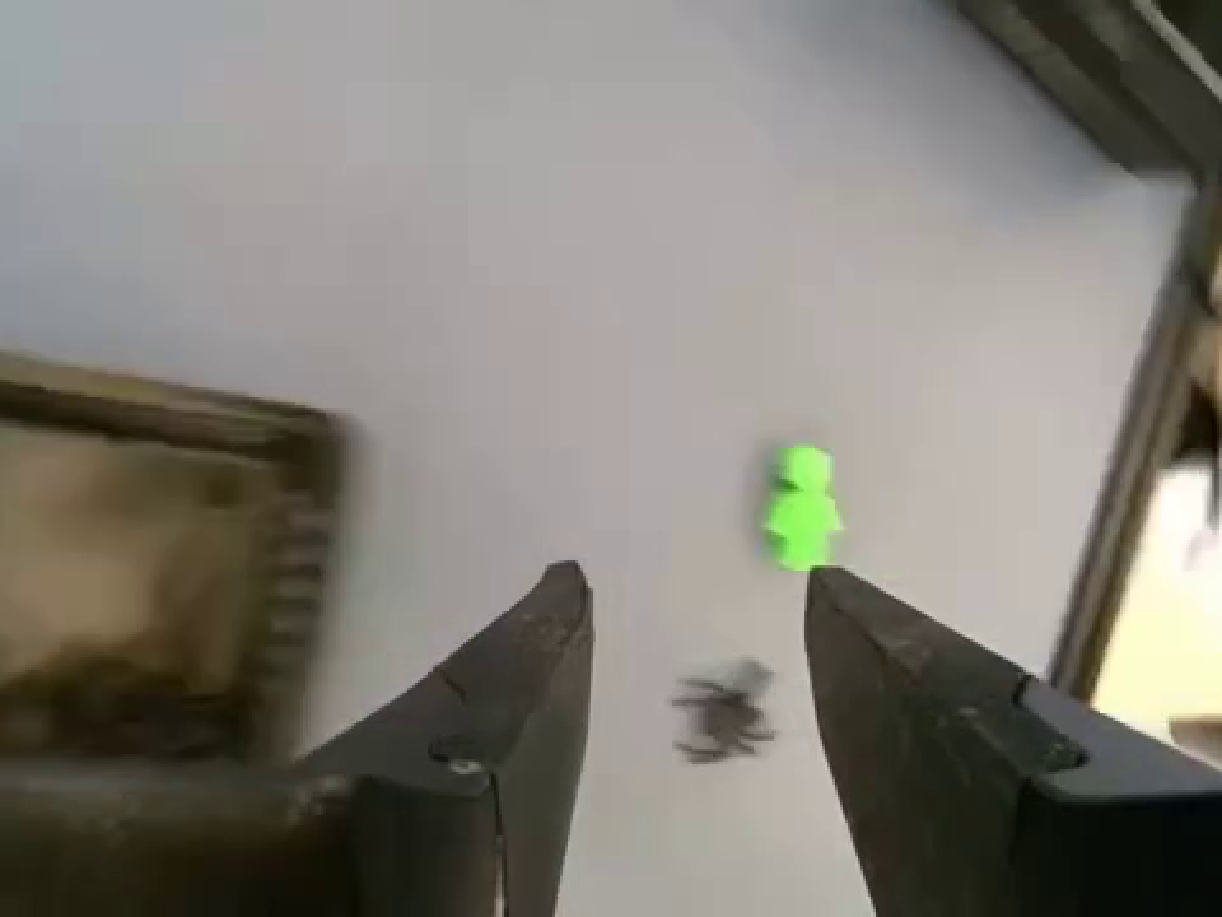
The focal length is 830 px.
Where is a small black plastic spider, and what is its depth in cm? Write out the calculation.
Pixel: (719, 701)
Endpoints: (722, 681), (730, 757)
Apparent size = sqrt((730 - 722)**2 + (757 - 681)**2) = 76 px
True size ~ 2.3 cm
Depth = focal length * true size / apparent size = 830 * 2.3 / 76 = 25.1 cm
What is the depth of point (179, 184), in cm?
17.9
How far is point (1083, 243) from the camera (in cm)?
26.9
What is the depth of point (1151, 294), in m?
0.282
